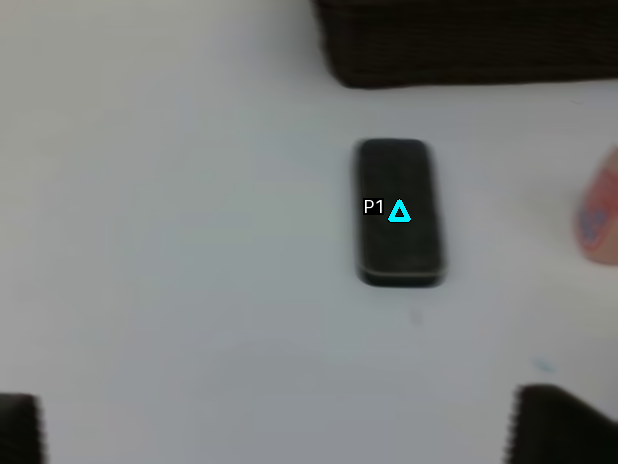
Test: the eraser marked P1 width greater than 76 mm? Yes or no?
No
